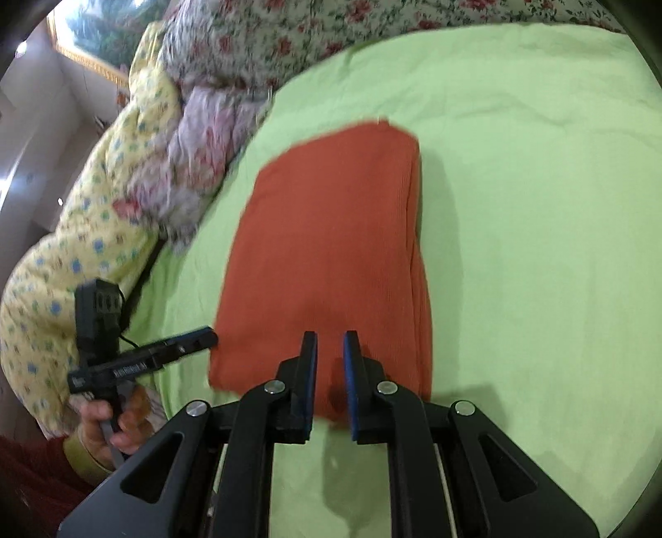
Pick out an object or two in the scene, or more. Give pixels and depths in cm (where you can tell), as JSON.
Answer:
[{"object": "pink-flowered cloth", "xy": [203, 137], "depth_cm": 45.2}, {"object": "yellow dotted quilt", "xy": [83, 228]}, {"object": "garment", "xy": [331, 232], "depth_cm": 19.2}]

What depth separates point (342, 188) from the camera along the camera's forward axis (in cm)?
20.1

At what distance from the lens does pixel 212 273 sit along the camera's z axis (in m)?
0.414

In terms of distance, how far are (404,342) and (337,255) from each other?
0.078m

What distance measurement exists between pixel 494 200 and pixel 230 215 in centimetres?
42.1

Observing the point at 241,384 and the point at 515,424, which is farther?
the point at 241,384

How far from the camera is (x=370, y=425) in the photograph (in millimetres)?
65

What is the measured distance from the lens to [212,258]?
43.0cm

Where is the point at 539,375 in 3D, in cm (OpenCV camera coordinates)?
(12.9, 6.1, 10.9)

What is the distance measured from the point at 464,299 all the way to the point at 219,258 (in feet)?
1.245

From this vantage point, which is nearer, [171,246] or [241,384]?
[241,384]

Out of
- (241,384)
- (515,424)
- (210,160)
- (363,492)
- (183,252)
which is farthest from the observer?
(183,252)

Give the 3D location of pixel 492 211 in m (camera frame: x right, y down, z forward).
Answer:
(0.122, -0.048, 0.160)

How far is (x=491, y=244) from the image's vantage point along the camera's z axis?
0.513ft

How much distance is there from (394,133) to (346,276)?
0.455 ft

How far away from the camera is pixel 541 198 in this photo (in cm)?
13.4

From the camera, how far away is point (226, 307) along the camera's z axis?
255 mm

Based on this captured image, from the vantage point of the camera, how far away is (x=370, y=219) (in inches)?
6.88
